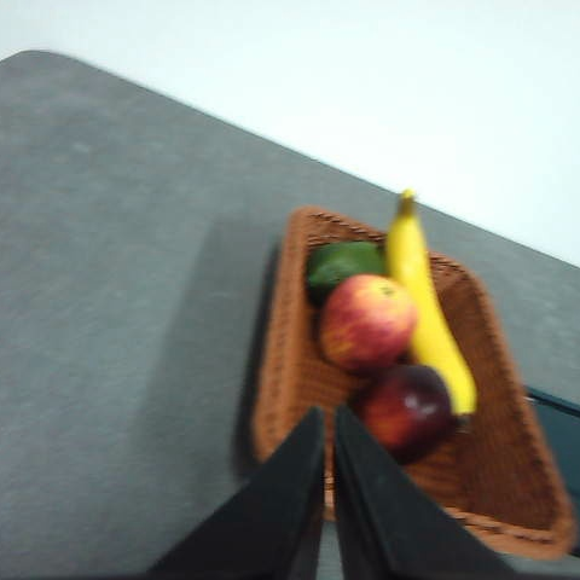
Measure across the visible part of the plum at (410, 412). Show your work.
True size ≈ 5.4 cm
Endpoints: (382, 374), (436, 446)
Size in the image = √((436 − 382)² + (446 − 374)²) = 90 px
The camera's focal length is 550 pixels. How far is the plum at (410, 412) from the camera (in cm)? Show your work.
Depth = focal length × true size ÷ size in the image = 550 × 5.4 ÷ 90 = 33.0 cm
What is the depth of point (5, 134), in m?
0.49
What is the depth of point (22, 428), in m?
0.29
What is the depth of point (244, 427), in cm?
34.9
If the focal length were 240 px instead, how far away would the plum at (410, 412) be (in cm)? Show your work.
Depth = focal length × true size ÷ size in the image = 240 × 5.4 ÷ 90 = 14.4 cm
